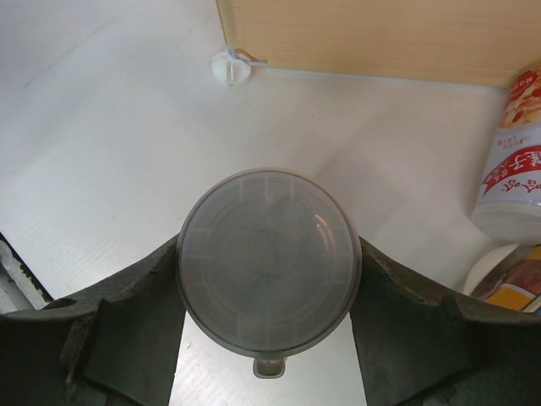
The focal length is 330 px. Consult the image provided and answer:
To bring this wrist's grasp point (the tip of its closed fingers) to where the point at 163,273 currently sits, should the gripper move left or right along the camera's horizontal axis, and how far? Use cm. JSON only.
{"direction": "left", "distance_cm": 3.2}

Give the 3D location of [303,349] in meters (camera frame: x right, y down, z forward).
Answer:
(0.010, 0.048, 0.108)

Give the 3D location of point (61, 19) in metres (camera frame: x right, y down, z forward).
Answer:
(-0.203, -0.175, 0.313)

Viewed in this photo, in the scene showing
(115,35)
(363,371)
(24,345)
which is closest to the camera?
(24,345)

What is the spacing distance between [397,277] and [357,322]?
0.121 ft

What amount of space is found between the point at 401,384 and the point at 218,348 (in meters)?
0.186

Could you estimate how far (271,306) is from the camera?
109 mm

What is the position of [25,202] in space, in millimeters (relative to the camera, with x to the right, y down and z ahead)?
(-205, 0, 271)

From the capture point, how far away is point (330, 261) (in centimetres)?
11.2

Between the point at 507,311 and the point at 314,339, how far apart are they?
2.30 inches

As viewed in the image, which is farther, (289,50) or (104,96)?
(104,96)

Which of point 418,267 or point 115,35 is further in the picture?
point 115,35

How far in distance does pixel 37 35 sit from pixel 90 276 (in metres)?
0.236

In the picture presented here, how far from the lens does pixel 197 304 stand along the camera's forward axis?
11.0cm

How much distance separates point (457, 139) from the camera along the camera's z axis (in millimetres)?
273

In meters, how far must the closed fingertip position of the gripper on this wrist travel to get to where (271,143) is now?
0.144

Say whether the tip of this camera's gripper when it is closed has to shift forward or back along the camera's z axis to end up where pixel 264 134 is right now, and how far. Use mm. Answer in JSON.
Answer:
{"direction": "forward", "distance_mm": 129}

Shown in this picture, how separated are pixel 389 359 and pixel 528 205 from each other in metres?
0.175

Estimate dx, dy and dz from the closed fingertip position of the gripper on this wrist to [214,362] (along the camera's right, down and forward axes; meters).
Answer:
(-0.041, 0.099, 0.089)

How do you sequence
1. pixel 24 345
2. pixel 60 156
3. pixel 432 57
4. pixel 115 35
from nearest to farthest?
pixel 24 345 < pixel 432 57 < pixel 60 156 < pixel 115 35

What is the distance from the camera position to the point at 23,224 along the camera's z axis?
0.267m

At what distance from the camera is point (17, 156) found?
28.1cm

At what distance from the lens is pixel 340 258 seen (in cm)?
11.2

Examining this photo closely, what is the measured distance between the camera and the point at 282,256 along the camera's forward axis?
0.368 ft

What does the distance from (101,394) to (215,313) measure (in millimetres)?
42

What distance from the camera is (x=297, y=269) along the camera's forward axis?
0.111m
